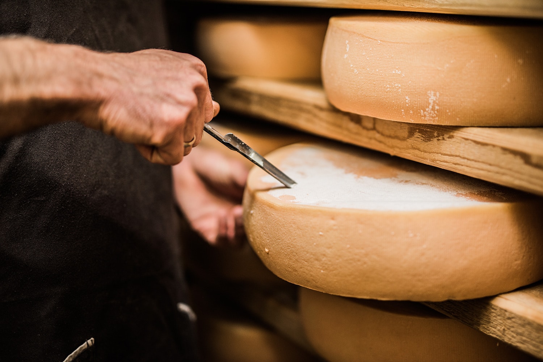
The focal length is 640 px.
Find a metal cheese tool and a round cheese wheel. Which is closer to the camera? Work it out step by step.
Metal cheese tool: pixel (249, 154), depth ≈ 69.7 cm
Round cheese wheel: pixel (261, 46), depth ≈ 90.6 cm
Compare the depths: 69.7 < 90.6
Answer: metal cheese tool
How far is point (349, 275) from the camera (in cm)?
61.8
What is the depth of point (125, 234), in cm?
80.9
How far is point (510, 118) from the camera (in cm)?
62.5
